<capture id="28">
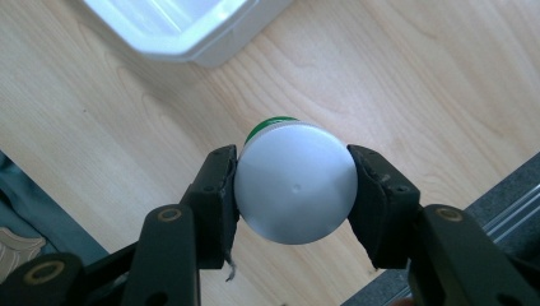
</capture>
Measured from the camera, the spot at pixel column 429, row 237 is 0.06 m away.
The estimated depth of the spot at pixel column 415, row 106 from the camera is 0.25 m.
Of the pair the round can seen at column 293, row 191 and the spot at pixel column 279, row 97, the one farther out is the spot at pixel column 279, row 97.
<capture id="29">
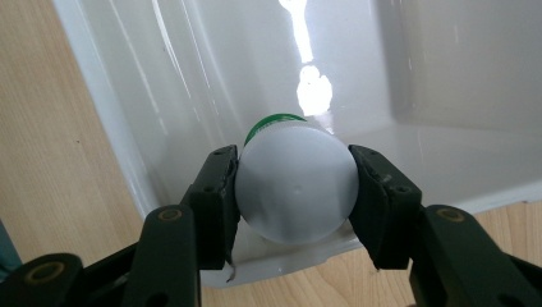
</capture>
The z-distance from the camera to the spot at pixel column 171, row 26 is 0.19 m.
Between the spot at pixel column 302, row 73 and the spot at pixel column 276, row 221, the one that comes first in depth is the spot at pixel column 276, row 221.
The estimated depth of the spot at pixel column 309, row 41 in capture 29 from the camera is 0.20 m.
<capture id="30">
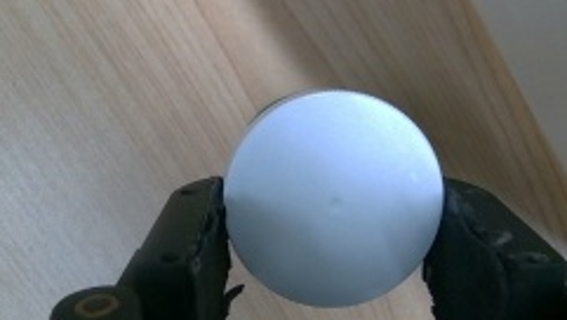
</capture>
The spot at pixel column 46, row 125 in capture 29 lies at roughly 0.20 m from the camera.
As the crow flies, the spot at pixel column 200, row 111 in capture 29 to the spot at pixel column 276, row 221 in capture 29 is 0.14 m.
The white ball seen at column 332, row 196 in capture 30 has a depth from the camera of 0.09 m.
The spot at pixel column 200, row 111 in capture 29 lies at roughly 0.21 m from the camera.
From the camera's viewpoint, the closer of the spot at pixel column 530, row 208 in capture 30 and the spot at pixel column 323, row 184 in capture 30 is the spot at pixel column 323, row 184 in capture 30.
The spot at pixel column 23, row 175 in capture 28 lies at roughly 0.32 m from the camera.
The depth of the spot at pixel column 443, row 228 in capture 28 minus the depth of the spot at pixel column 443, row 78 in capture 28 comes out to -0.18 m.
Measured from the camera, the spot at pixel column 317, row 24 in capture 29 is 0.20 m away.
